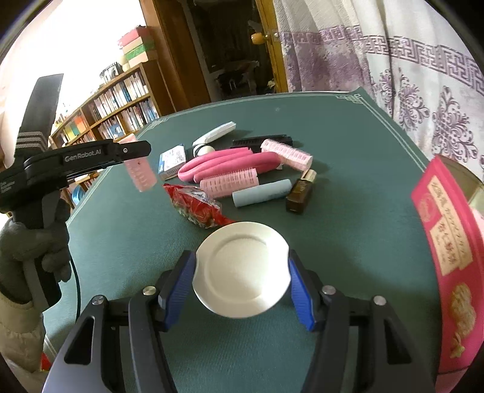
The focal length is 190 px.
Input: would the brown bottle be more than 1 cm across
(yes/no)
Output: yes
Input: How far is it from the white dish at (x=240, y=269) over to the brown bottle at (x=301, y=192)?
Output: about 11.7 cm
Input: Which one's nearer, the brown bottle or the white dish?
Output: the white dish
